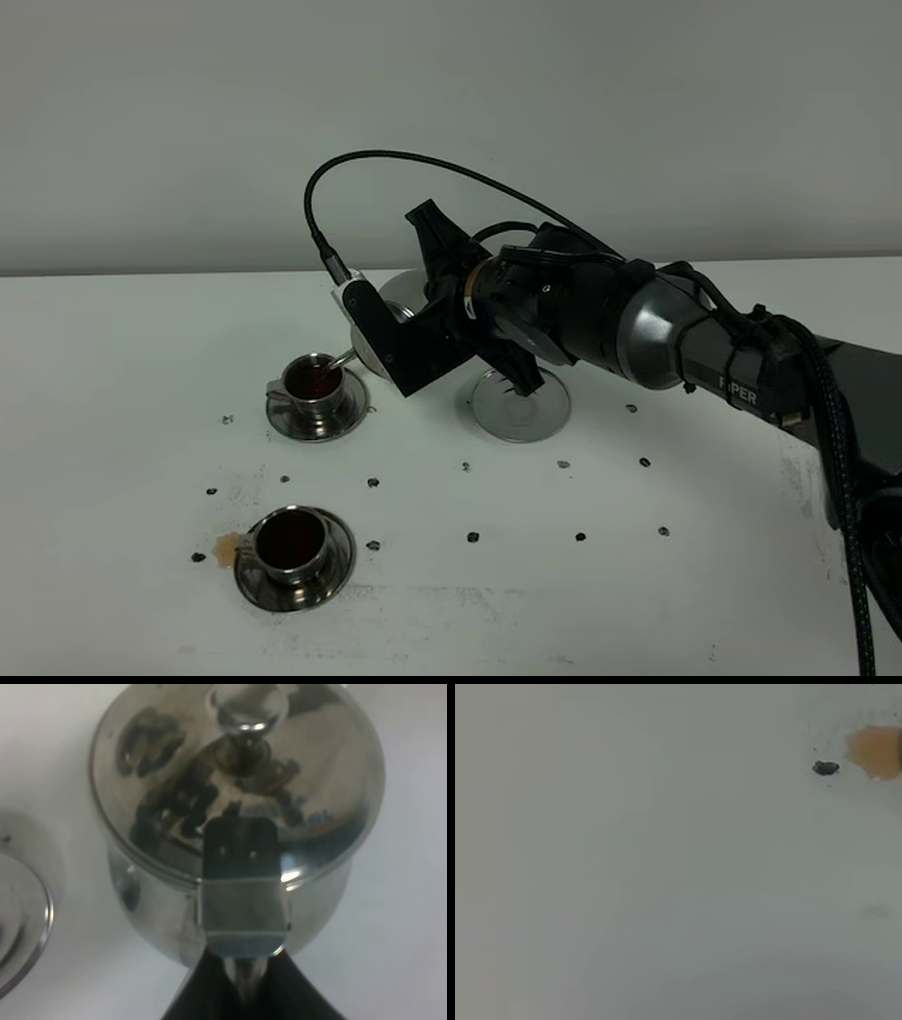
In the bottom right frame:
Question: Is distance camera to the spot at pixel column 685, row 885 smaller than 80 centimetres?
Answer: yes

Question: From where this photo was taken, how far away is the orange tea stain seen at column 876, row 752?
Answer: 45.4 centimetres

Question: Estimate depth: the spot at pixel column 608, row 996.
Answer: 39.3 centimetres

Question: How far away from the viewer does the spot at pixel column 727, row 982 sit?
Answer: 39.2 centimetres

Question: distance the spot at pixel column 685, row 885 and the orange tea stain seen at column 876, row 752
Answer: 10.6 centimetres

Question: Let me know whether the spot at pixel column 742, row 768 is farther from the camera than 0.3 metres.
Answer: yes

